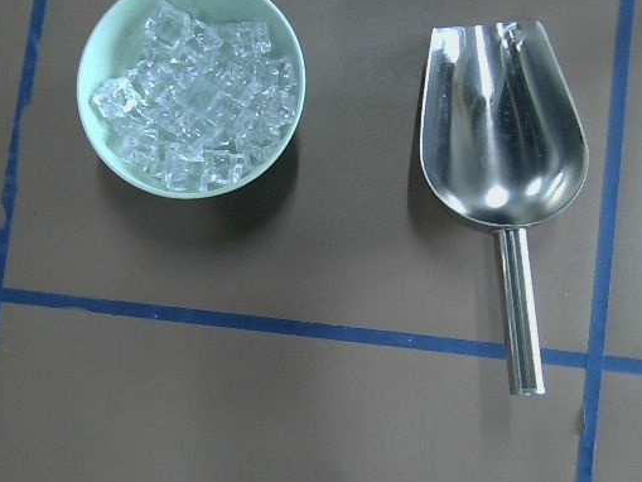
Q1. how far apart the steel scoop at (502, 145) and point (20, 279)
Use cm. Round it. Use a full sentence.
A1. Measured in 3D, the distance from the steel scoop at (502, 145) to point (20, 279) is 33 cm.

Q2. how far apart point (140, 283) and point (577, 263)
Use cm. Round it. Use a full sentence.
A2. Measured in 3D, the distance from point (140, 283) to point (577, 263) is 29 cm.

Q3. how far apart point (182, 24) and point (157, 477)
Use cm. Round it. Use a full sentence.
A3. Measured in 3D, the distance from point (182, 24) to point (157, 477) is 29 cm.

